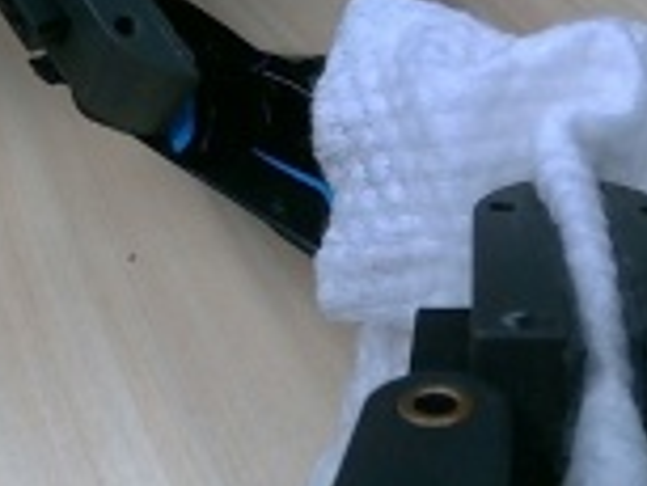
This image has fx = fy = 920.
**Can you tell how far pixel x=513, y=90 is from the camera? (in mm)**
122 millimeters

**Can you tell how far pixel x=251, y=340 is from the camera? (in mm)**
198 millimeters

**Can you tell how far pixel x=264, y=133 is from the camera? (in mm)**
180 millimeters

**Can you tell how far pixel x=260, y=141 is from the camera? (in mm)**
180 millimeters

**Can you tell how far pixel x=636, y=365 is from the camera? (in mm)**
78 millimeters

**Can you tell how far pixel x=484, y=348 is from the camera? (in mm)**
73 millimeters

